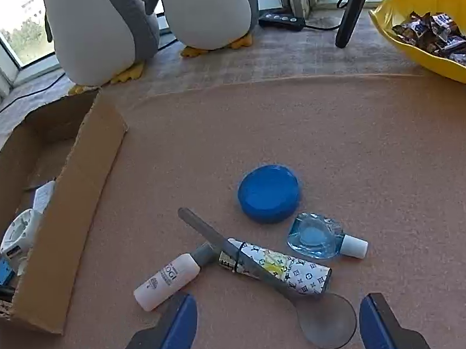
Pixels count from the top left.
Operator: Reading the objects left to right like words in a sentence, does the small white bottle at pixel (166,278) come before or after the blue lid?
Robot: Before
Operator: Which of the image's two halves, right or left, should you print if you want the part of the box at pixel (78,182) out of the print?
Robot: Right
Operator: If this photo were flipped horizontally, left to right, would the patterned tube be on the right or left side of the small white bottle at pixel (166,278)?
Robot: Left
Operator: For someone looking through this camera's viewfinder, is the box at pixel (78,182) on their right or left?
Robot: Left
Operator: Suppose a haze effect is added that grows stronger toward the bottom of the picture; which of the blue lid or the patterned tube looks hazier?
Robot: The patterned tube
